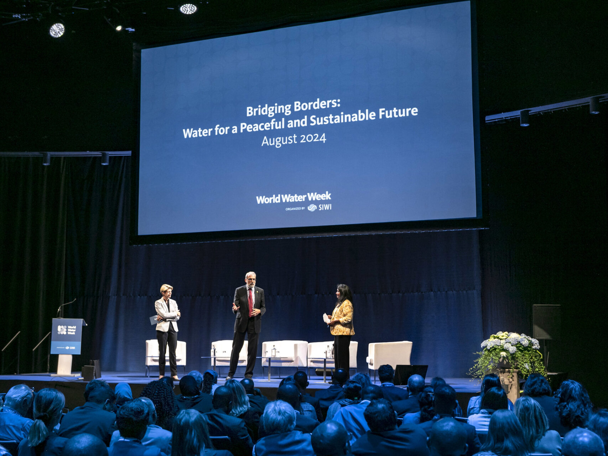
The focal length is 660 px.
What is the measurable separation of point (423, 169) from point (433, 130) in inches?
17.3

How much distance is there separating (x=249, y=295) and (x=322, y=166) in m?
1.79

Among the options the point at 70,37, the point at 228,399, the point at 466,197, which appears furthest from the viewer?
the point at 70,37

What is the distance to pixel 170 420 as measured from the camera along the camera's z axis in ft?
11.7

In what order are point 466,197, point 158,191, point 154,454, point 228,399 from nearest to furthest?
point 154,454, point 228,399, point 466,197, point 158,191

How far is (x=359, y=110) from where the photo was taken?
7539 millimetres

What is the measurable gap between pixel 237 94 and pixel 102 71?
2.79m

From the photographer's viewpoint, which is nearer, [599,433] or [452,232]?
[599,433]

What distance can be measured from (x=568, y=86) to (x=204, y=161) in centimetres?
447

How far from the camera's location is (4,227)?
36.5 ft

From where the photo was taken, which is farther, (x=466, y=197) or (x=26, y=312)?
(x=26, y=312)

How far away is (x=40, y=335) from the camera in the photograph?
10853mm

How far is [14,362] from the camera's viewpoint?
10722mm

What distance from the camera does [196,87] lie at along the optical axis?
824cm

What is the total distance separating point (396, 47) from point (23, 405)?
214 inches

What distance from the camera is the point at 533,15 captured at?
26.2ft

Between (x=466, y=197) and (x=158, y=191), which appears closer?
(x=466, y=197)

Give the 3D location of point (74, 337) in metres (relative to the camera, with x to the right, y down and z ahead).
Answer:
(-3.26, 1.56, 9.27)

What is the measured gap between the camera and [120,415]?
8.81 feet

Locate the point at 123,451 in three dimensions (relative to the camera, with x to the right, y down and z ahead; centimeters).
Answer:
(-75, 93, 272)

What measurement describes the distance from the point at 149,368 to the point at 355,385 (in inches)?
296

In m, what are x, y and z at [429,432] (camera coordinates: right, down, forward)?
(0.60, 0.97, 3.13)

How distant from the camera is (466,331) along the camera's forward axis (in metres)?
10.1
